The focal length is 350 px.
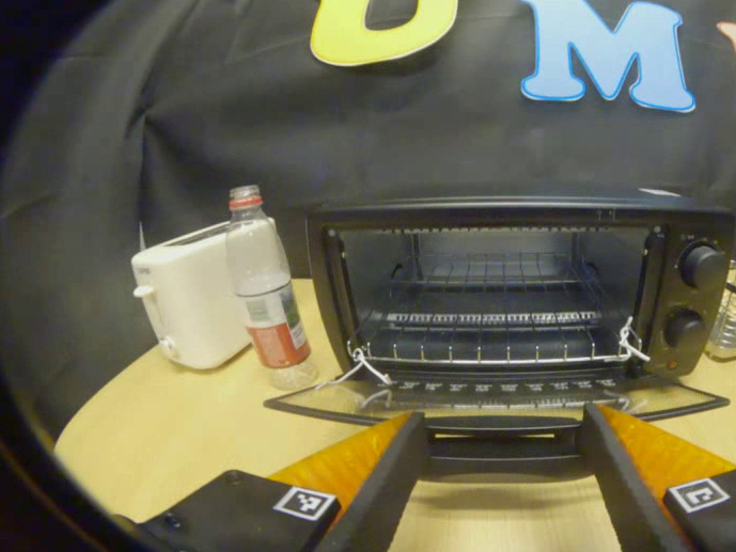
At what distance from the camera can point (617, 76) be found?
0.384 meters

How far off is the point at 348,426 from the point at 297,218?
497 millimetres

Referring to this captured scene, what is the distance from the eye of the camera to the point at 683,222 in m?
0.161

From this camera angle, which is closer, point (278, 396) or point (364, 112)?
point (278, 396)

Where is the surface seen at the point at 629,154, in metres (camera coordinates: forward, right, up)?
(0.430, 0.437, 0.251)

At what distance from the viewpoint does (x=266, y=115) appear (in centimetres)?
62.3

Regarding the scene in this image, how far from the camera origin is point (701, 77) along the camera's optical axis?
0.304 meters

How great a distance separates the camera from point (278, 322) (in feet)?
1.115

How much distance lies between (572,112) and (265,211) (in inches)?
24.95

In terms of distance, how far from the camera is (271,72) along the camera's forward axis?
591 millimetres

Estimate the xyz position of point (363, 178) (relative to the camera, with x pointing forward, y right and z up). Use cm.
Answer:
(61.1, -1.6, 20.0)

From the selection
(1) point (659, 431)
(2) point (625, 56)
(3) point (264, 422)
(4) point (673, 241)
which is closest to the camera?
(1) point (659, 431)

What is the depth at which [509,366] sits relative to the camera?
28.0 centimetres

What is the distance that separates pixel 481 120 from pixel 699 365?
0.535 m

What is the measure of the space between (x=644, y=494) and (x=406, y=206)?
0.228 meters

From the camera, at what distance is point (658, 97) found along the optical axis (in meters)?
0.366

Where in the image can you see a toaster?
[185, 295]

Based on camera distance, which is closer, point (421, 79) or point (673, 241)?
point (673, 241)

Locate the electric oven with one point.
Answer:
(519, 284)
